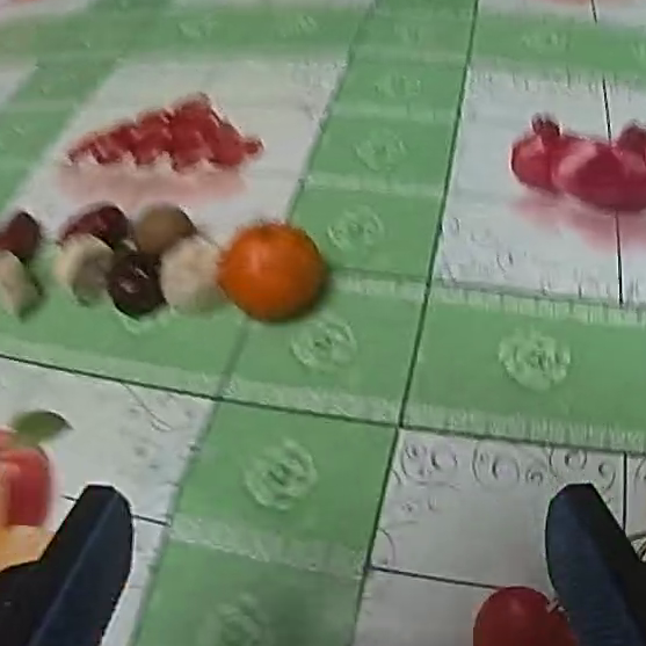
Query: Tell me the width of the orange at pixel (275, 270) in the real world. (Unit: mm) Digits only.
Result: 33
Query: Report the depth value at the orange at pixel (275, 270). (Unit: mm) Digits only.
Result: 224
